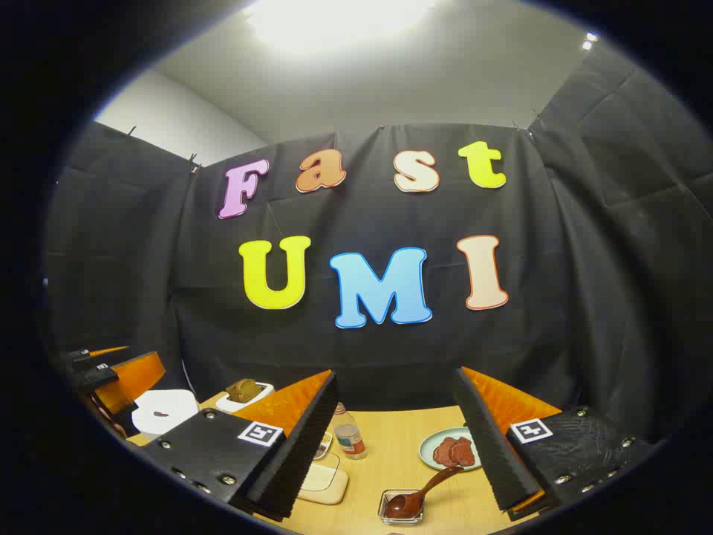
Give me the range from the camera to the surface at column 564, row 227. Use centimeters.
About 68.4 cm

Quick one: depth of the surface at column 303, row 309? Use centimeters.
About 88.8 cm

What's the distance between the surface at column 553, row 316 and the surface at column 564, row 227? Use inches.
About 16.7 in

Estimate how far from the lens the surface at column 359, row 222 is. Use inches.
About 35.8 in

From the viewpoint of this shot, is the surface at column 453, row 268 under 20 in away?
No

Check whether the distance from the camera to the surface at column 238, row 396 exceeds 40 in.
No

